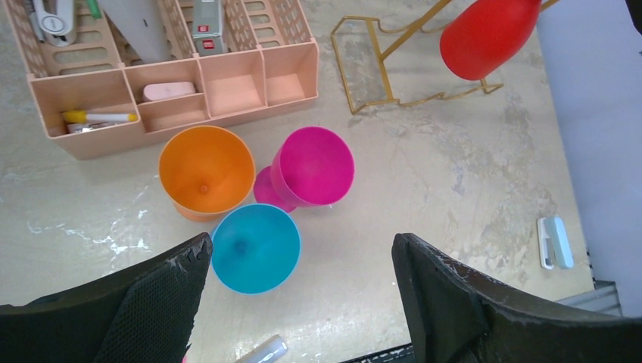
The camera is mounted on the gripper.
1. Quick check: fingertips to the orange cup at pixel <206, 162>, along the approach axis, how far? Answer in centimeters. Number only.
17.9
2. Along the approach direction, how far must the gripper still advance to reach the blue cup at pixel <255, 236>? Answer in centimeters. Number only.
13.2
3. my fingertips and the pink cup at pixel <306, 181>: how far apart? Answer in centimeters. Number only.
27.9
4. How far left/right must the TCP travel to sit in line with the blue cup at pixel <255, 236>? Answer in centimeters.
left by 7.5
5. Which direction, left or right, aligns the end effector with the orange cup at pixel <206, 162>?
left
